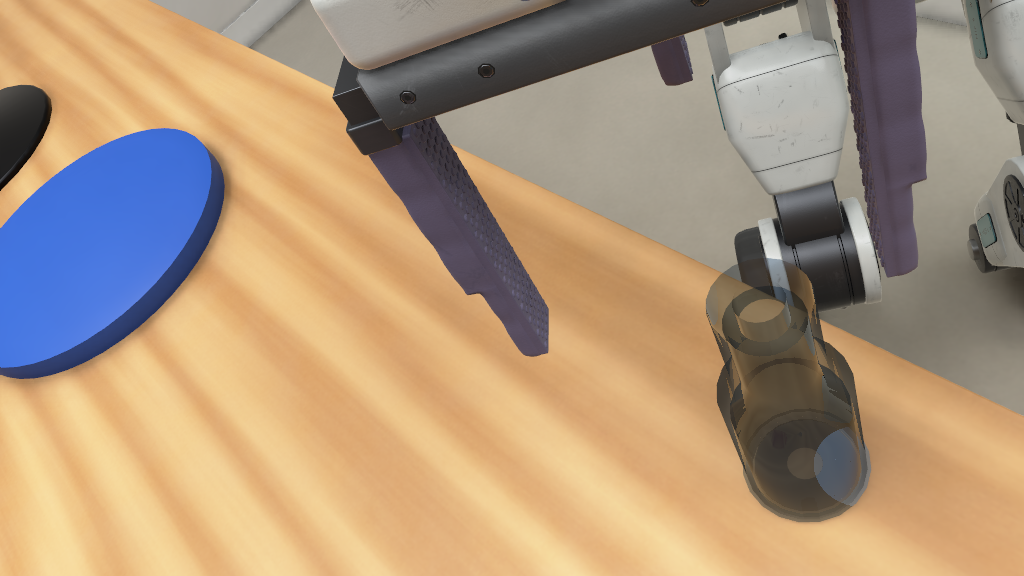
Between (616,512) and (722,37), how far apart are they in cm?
55.4

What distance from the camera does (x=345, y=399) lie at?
0.63 meters

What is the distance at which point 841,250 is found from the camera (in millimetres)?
904

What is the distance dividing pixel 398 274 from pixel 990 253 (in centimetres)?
77.0

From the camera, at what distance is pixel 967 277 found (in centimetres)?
131.3

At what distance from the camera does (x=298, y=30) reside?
101.13 inches

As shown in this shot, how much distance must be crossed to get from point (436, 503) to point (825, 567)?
0.24 m

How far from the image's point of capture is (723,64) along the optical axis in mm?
881

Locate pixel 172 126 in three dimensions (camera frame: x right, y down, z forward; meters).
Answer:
(-0.383, -0.182, 0.969)

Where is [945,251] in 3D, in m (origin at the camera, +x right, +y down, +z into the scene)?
(0.682, -0.057, 1.352)

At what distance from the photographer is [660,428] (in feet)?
1.72

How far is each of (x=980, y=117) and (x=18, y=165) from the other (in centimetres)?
147.4

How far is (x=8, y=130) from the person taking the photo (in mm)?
1094

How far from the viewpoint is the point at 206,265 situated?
0.79m

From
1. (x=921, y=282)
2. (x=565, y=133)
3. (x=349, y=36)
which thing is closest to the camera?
(x=349, y=36)

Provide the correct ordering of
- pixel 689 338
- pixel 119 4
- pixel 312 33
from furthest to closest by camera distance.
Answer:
pixel 312 33
pixel 119 4
pixel 689 338

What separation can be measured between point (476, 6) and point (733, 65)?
0.72 m

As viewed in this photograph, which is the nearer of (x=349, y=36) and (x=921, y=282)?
(x=349, y=36)

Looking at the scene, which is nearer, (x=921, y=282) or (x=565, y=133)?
(x=921, y=282)

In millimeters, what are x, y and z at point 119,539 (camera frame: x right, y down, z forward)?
(-291, 186, 637)

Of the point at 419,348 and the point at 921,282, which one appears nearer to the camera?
the point at 419,348

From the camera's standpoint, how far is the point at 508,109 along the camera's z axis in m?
1.97

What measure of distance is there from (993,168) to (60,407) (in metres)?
1.38
